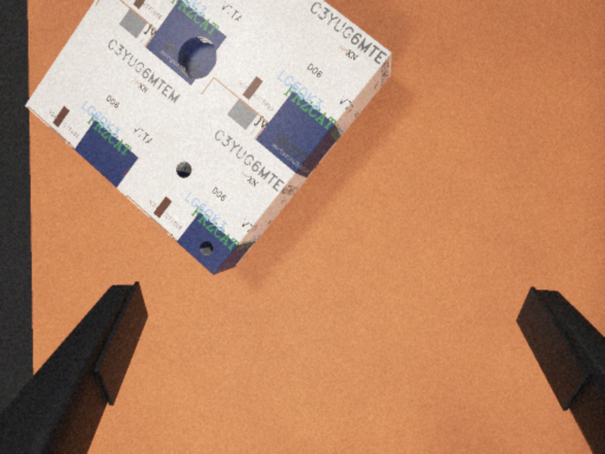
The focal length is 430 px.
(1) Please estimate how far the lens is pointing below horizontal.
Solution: 79 degrees
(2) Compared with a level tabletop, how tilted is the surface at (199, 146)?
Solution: 0 degrees
